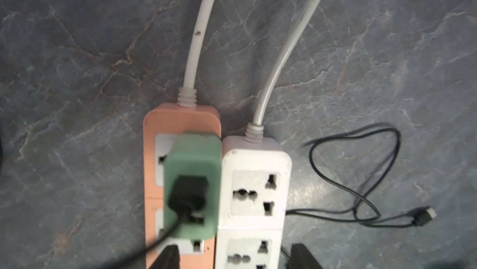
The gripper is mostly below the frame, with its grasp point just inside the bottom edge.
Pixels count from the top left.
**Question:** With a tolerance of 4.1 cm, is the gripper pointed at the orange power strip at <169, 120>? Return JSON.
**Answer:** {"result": false}

